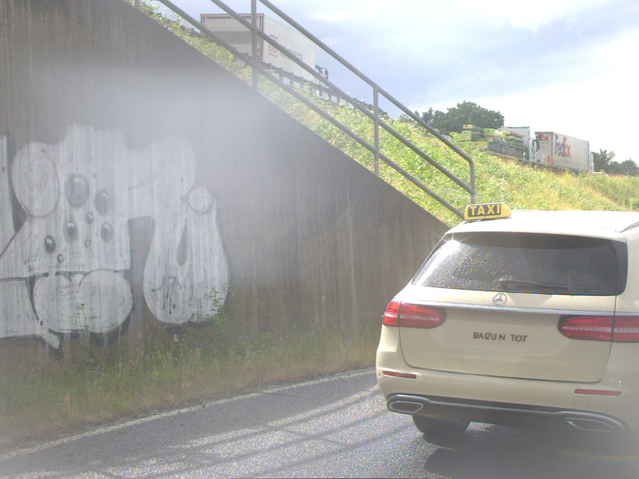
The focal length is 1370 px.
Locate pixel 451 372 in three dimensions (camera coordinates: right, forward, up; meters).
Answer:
(0.73, 7.62, -0.74)

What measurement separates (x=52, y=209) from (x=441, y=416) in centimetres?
563

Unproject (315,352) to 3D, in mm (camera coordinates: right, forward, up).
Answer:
(-41, 13572, -1116)

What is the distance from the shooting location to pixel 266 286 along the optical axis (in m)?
14.7

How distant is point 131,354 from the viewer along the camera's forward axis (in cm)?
1285

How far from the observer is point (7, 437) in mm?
8598

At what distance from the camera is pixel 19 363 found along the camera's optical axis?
38.5ft

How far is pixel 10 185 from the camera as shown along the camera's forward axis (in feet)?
38.7

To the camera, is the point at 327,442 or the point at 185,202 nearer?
the point at 327,442

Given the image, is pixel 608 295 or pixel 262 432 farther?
pixel 262 432

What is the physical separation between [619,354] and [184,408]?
386 cm

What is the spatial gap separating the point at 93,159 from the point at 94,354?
5.86ft

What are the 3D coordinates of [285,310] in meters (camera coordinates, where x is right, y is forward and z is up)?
(-0.37, 14.89, -0.77)

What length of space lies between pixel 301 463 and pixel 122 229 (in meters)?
5.49

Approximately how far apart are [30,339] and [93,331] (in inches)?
30.9

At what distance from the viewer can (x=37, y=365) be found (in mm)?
11947

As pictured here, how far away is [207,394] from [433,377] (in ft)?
10.7

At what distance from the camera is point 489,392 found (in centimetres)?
743

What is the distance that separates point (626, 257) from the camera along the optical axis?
295 inches

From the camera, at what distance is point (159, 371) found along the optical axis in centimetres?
1231

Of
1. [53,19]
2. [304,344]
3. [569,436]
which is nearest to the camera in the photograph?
[569,436]

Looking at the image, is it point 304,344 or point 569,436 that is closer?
point 569,436

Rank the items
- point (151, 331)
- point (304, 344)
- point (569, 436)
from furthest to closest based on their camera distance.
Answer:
point (304, 344), point (151, 331), point (569, 436)
